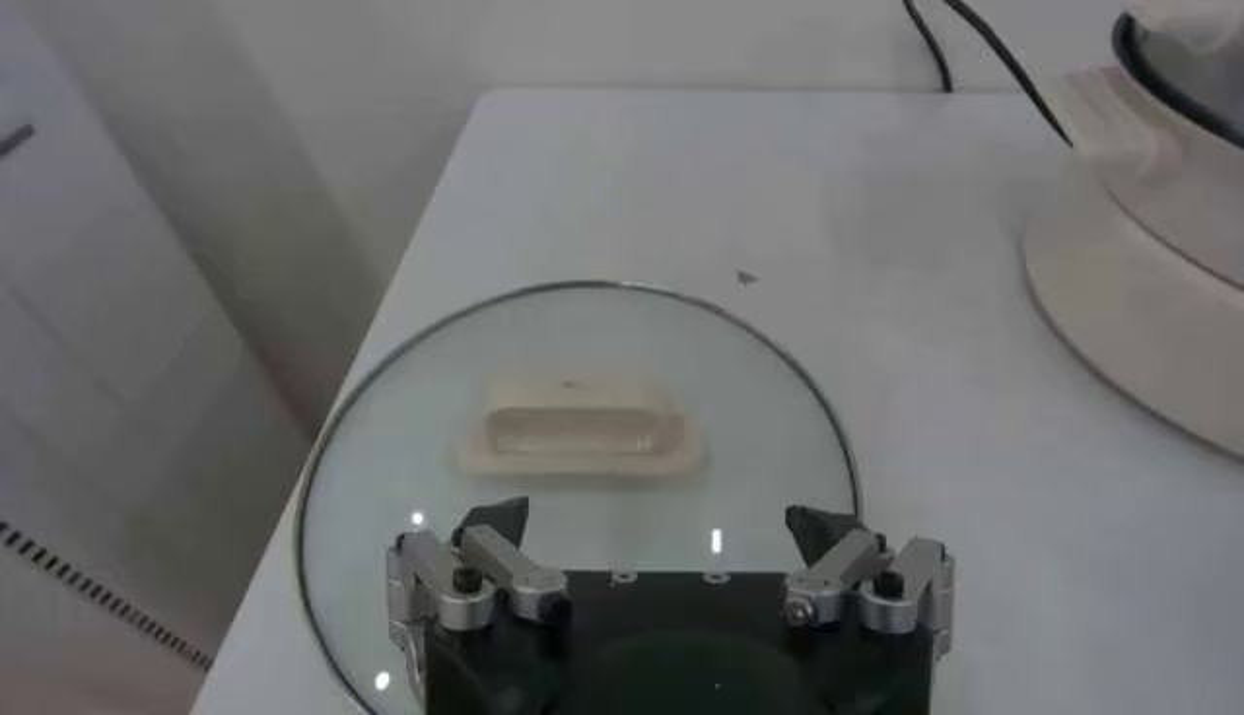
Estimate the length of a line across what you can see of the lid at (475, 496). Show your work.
True span: about 28.5 cm
Edges: (298, 564), (806, 372)
Apparent span = sqrt((806 - 298)^2 + (564 - 372)^2) = 543 px
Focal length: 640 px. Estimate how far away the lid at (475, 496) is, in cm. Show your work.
Depth = focal length * true span / apparent span = 640 * 28.5 / 543 = 33.6 cm
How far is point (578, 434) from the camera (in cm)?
29.7
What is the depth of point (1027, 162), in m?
0.535
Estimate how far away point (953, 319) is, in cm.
41.4
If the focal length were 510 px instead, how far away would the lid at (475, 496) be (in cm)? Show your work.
Depth = focal length * true span / apparent span = 510 * 28.5 / 543 = 26.8 cm
